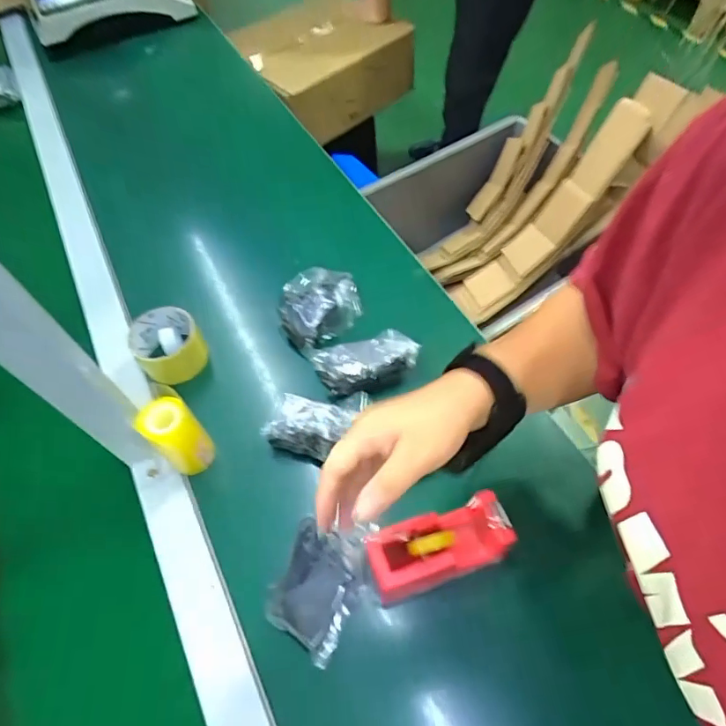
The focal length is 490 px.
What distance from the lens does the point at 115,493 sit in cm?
52.8

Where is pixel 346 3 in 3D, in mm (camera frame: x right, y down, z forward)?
(-40, -883, 1208)

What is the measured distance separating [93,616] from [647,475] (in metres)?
0.533

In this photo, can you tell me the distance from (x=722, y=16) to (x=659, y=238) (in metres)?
2.330

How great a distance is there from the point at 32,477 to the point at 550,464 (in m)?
0.527

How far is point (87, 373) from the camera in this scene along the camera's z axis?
43.1 cm

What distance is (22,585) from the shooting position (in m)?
0.489

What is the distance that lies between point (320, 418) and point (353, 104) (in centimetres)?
114.3

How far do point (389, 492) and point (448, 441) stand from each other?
0.169ft

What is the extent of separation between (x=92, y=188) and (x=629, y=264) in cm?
186.7

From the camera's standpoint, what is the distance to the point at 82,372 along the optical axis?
423mm

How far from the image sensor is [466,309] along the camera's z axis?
948mm

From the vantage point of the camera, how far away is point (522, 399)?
1.173ft

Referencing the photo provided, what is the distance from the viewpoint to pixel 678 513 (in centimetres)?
24.5

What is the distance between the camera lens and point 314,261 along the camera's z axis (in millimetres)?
2164

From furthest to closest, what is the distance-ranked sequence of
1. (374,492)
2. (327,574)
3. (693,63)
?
(693,63) > (327,574) > (374,492)

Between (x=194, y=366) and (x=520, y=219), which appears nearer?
(x=194, y=366)

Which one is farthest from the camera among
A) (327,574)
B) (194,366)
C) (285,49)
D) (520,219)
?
(285,49)

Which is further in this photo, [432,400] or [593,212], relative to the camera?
[593,212]

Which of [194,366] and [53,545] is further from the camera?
[194,366]

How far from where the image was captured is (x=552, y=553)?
1.682 ft

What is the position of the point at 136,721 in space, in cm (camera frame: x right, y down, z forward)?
(-22.3, 35.3, 48.5)

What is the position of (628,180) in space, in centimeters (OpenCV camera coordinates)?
(42.9, -29.5, 79.6)
